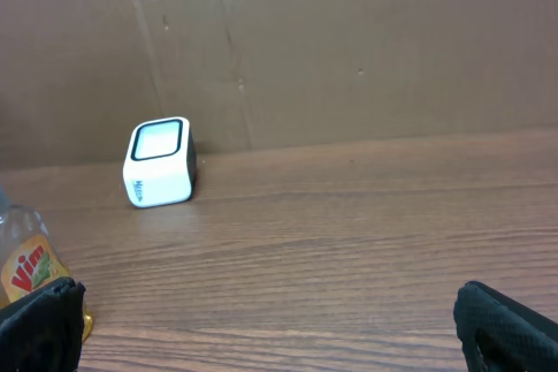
The axial distance from the jaws to the bottle located at (9, 262) is 5.5 inches.
